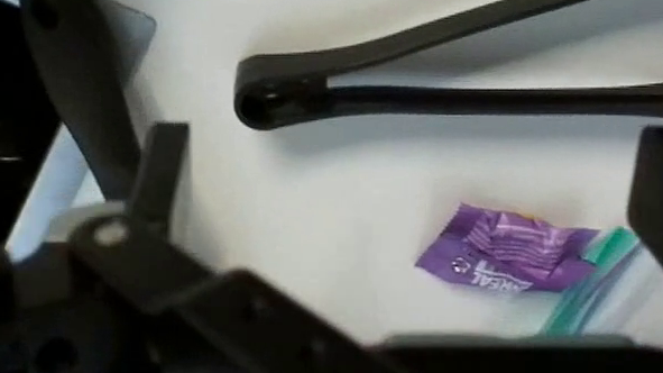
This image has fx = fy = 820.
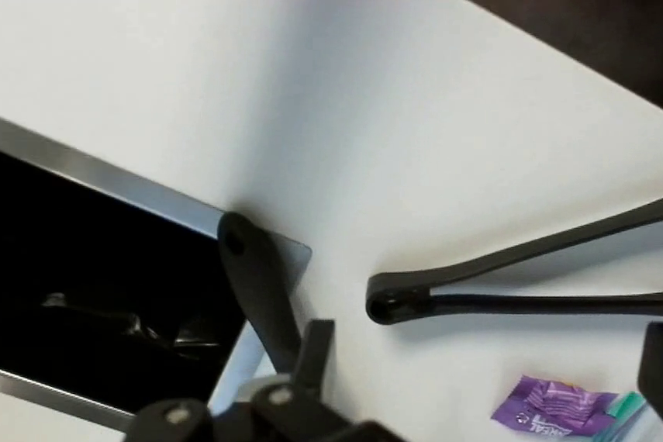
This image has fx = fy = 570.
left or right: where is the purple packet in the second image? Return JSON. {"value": "right"}
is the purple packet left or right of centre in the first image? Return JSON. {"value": "right"}
